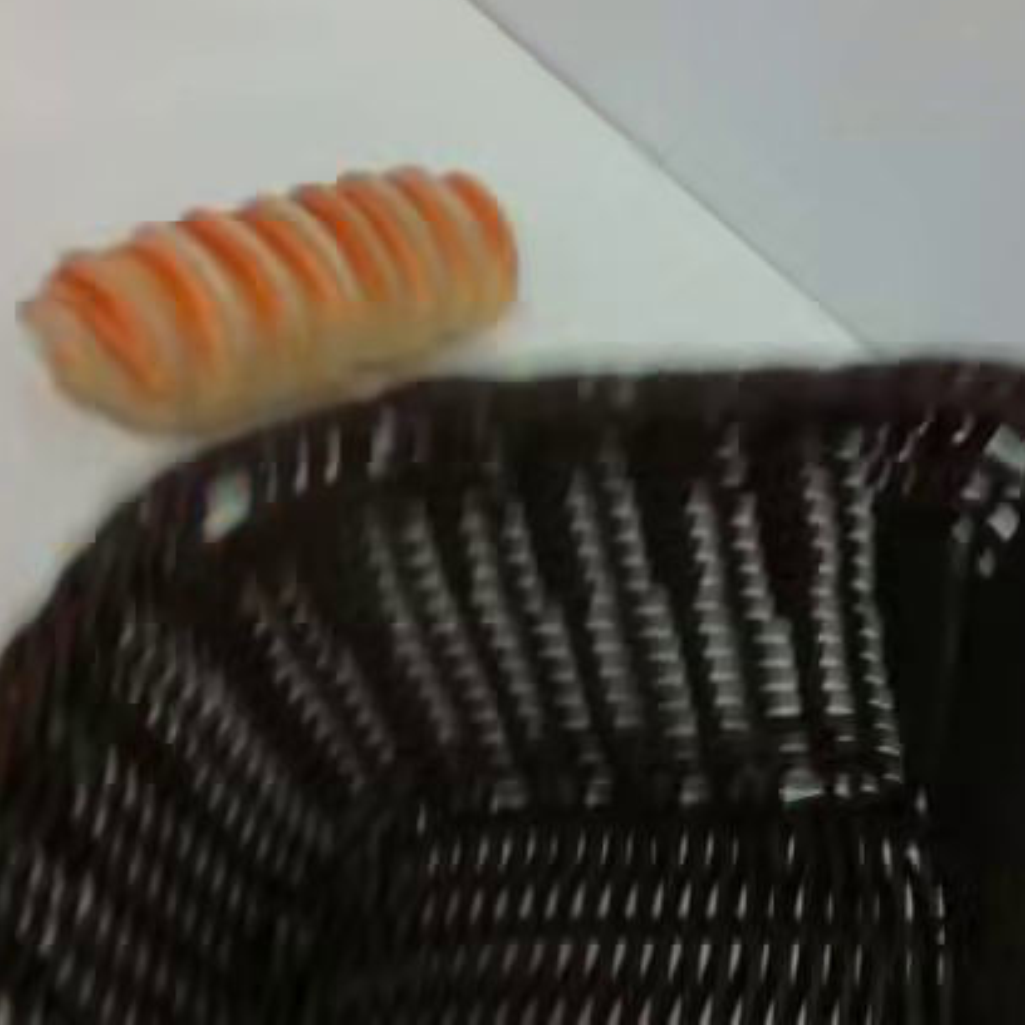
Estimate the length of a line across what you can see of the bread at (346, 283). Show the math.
True size ≈ 14.1 cm
Opposite edges: (48, 369), (514, 235)
Size in the image = √((514 − 48)² + (369 − 235)²) = 485 px
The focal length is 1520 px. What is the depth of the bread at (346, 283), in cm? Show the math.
Distance from the camera = focal length × true size ÷ size in the image = 1520 × 14.1 ÷ 485 = 44.2 cm
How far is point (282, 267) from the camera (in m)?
0.428
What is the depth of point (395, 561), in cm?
35.0
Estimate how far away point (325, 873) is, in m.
0.362
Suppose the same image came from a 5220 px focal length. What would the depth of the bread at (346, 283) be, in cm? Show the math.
Distance from the camera = focal length × true size ÷ size in the image = 5220 × 14.1 ÷ 485 = 151.8 cm
